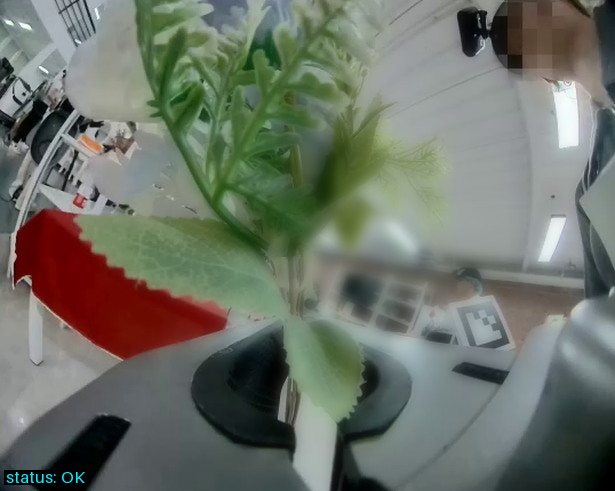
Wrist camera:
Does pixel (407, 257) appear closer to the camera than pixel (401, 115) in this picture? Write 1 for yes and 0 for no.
0
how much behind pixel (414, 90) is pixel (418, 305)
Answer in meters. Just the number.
2.28
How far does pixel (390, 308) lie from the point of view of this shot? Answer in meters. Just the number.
4.23
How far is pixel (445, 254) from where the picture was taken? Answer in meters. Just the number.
3.70
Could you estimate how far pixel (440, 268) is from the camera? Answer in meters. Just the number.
3.80
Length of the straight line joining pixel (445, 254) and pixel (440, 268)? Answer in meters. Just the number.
0.38
